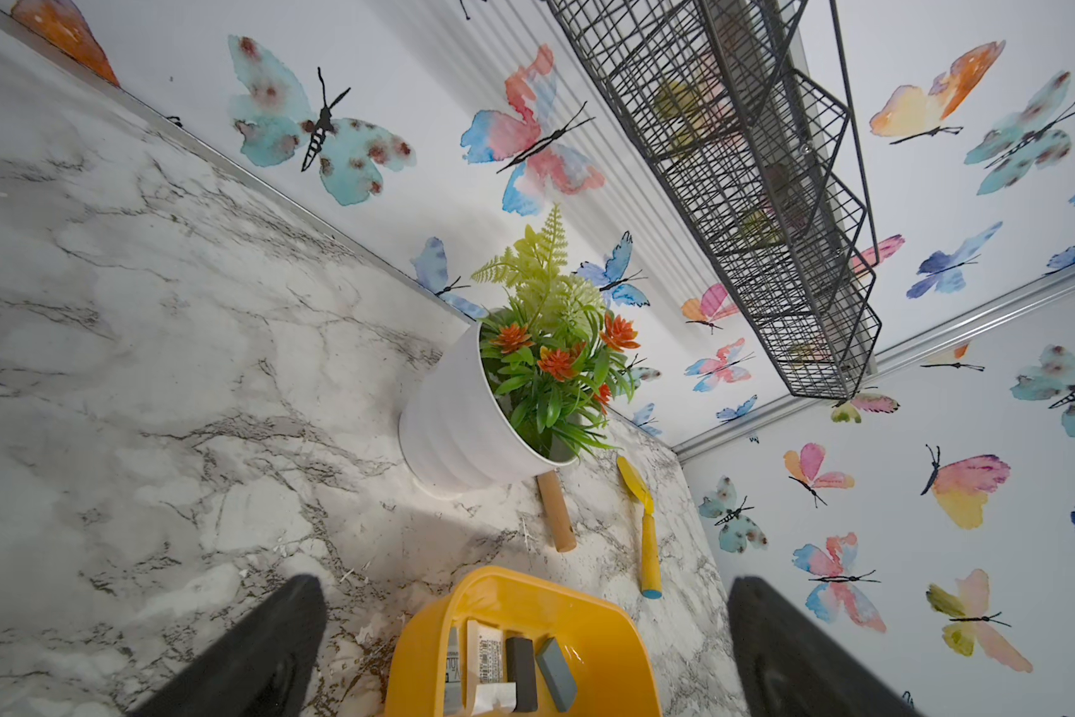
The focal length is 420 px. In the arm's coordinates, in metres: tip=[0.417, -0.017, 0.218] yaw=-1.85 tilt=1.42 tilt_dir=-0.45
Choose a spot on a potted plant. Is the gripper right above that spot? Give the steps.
Potted plant: pixel (519, 405)
Where the gripper would land: below the image
Gap right in the image: about 0.093 m
Gap up in the image: about 0.173 m
Image right, in the arm's axes = (cos(yaw), sin(yaw)) = (cos(-1.85), sin(-1.85)) = (-0.276, -0.961)
Image up, in the arm's axes = (-sin(yaw), cos(yaw)) = (0.961, -0.276)
Move = gap right * image right + gap up * image up = 0.093 * (-0.276, -0.961) + 0.173 * (0.961, -0.276) = (0.141, -0.137) m
New position = tip + move = (0.417, -0.017) + (0.141, -0.137) = (0.558, -0.154) m
Length of the move = sqrt(0.141^2 + (-0.137)^2) = 0.197 m
Lined up (within 0.02 m)? 0.197 >= 0.02, so no
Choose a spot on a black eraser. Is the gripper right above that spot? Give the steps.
Black eraser: pixel (519, 648)
Where the gripper would land: below the image
Gap right in the image: about 0.212 m
Gap up in the image: about 0.078 m
Image right, in the arm's axes = (cos(yaw), sin(yaw)) = (cos(-1.85), sin(-1.85)) = (-0.276, -0.961)
Image up, in the arm's axes = (-sin(yaw), cos(yaw)) = (0.961, -0.276)
Move = gap right * image right + gap up * image up = 0.212 * (-0.276, -0.961) + 0.078 * (0.961, -0.276) = (0.016, -0.225) m
New position = tip + move = (0.417, -0.017) + (0.016, -0.225) = (0.433, -0.242) m
Length of the move = sqrt(0.016^2 + (-0.225)^2) = 0.226 m
Lined up (within 0.02 m)? 0.226 >= 0.02, so no
